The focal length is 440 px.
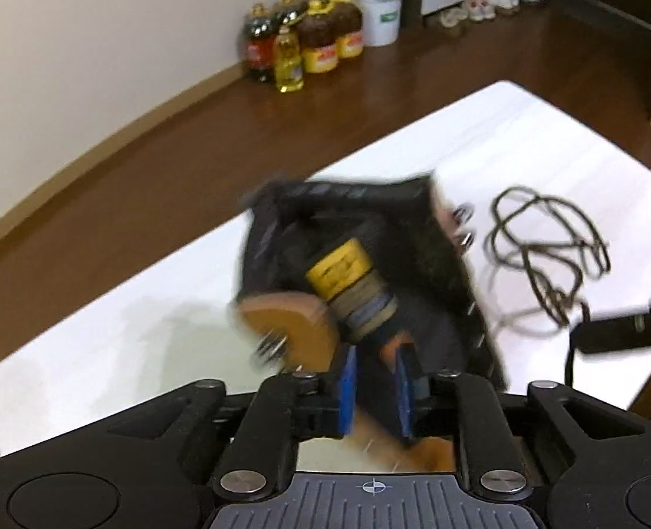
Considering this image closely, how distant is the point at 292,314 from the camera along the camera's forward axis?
0.17m

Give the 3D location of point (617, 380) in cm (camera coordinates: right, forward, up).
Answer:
(25.1, 31.8, -10.5)

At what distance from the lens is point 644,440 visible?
0.186 ft

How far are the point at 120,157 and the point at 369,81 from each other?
1.06 metres

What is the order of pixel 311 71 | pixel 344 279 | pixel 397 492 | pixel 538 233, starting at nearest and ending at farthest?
pixel 397 492 < pixel 344 279 < pixel 538 233 < pixel 311 71

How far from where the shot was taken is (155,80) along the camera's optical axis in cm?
156.0

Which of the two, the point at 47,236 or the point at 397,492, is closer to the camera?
the point at 397,492

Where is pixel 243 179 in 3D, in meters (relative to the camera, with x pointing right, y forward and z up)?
(-0.276, 1.443, 0.279)

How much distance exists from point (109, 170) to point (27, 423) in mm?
1425

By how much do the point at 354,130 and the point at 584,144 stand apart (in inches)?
44.77

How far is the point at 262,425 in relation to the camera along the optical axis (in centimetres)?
7.9

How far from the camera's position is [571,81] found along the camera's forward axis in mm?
1713

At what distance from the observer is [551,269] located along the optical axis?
0.40 m

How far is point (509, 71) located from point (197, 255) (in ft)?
6.06

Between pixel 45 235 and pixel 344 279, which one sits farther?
pixel 45 235

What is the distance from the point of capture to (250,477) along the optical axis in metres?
0.06

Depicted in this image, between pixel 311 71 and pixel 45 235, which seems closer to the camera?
pixel 45 235

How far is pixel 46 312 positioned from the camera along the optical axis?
118.9 cm

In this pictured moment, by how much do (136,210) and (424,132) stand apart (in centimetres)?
115.7

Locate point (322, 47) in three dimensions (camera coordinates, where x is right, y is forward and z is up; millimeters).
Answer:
(-29, 1652, 875)

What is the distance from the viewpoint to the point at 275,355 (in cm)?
17.8

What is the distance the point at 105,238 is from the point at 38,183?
455 millimetres

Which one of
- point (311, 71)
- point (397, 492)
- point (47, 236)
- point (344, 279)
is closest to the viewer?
point (397, 492)
